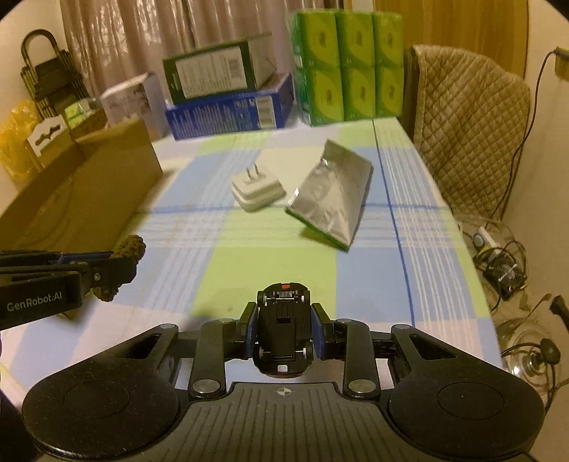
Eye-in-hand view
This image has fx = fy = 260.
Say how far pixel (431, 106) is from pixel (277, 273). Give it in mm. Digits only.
598
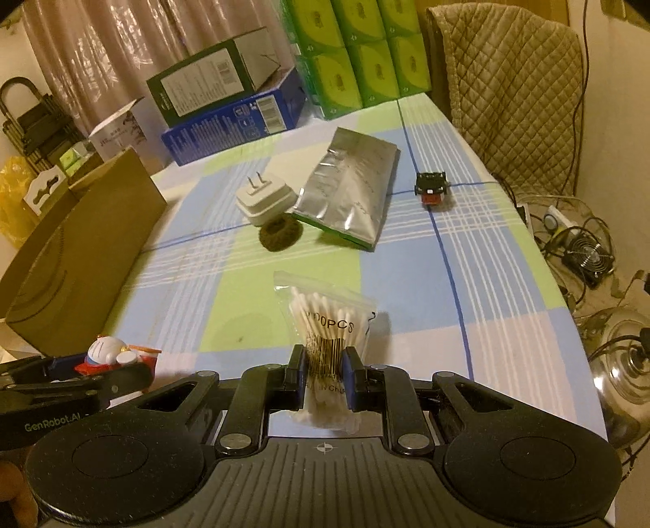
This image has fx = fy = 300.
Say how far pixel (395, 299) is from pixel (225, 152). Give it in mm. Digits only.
471
